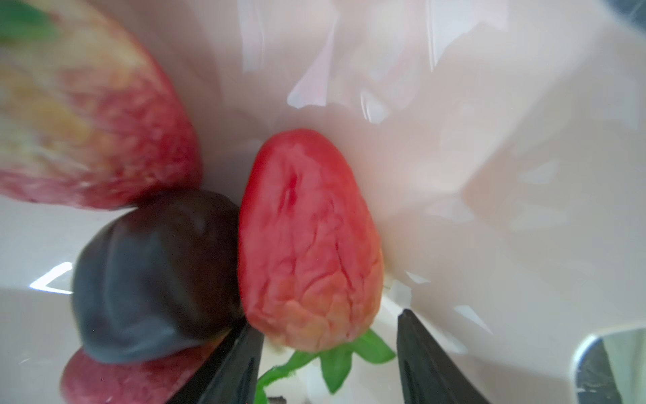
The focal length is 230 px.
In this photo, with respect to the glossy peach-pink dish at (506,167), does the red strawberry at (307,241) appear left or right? left
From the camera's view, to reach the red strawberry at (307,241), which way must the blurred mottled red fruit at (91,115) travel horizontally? right
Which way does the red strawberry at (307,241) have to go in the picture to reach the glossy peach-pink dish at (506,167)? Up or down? up
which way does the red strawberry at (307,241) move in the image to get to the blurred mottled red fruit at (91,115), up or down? up
